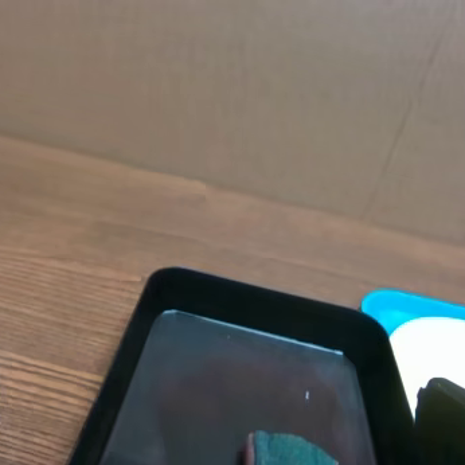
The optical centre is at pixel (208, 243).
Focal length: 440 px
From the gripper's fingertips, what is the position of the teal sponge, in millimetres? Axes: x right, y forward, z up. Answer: (43, 143, -86)
